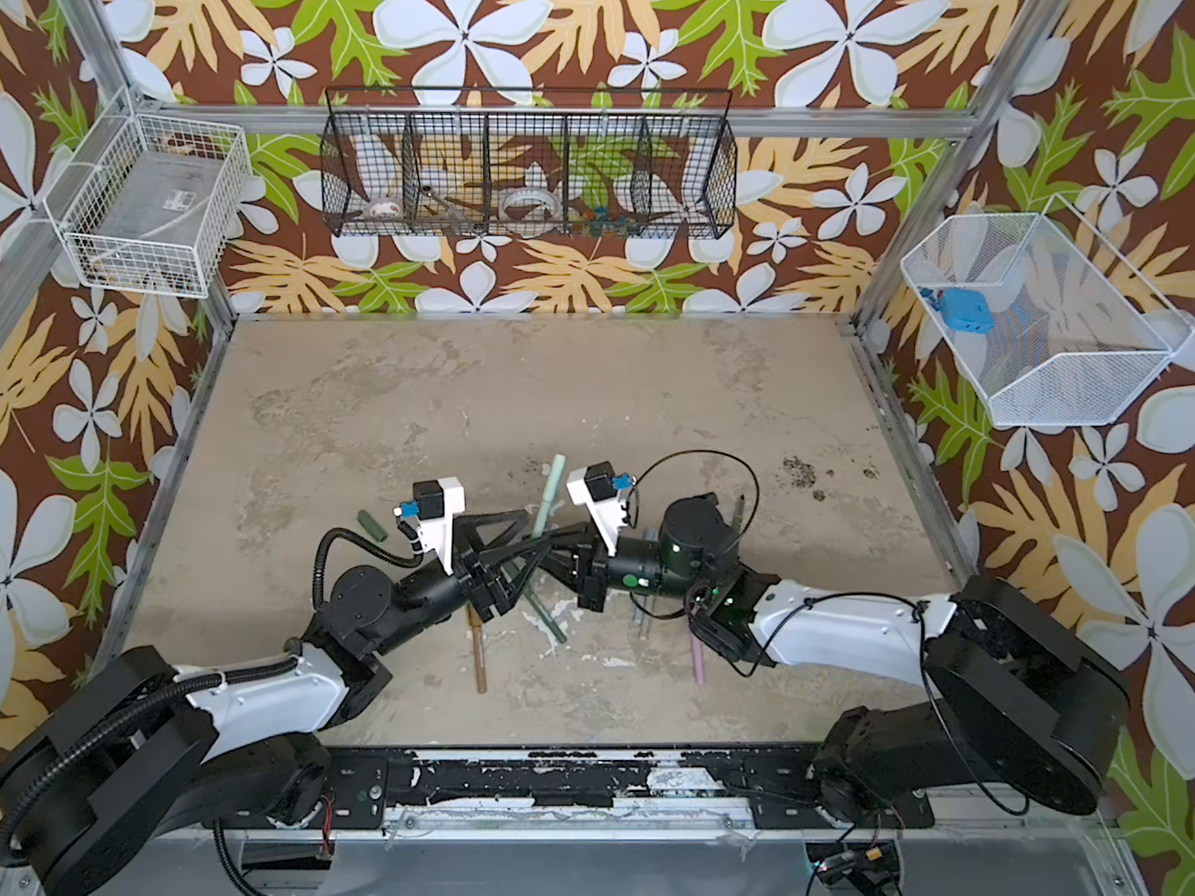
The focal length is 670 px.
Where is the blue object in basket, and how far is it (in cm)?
(964, 311), 86.7 cm
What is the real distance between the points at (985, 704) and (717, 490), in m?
0.571
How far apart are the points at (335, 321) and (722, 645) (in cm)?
89.3
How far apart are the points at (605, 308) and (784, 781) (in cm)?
79.0
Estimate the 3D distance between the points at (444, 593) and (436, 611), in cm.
2.1
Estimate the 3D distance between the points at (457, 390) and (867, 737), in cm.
73.9
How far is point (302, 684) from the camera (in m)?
0.575
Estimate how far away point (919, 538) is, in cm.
95.7
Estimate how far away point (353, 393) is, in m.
1.121
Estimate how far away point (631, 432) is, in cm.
107.4
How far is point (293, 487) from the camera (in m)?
1.013
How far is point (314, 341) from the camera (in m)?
1.225
